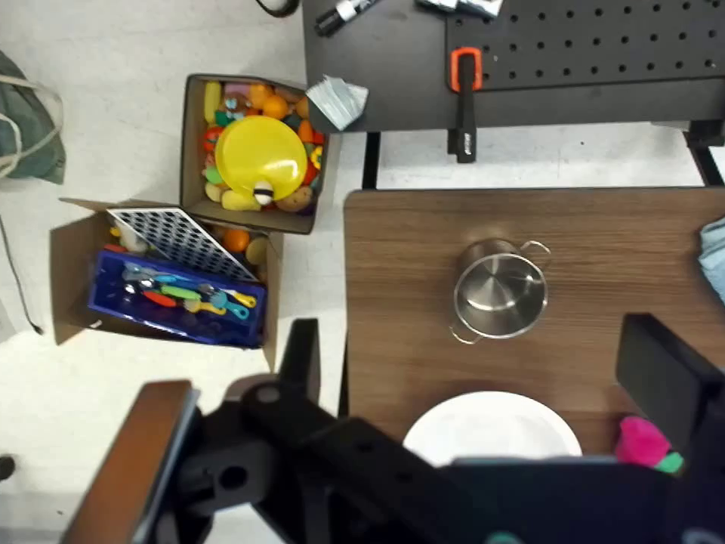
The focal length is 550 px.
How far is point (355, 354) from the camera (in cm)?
71.1
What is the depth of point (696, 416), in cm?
12.5
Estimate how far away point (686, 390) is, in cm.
12.8
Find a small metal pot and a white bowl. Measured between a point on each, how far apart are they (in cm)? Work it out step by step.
Small metal pot: pixel (501, 295), depth ≈ 65.3 cm
White bowl: pixel (492, 422), depth ≈ 68.6 cm
Offset in the image plane ≈ 15.9 cm
Depth offset = 68.6 − 65.3 = 3.3 cm
Distance = √(offset in the image plane² + depth offset²) = √(15.9² + 3.3²) = 16.2 cm
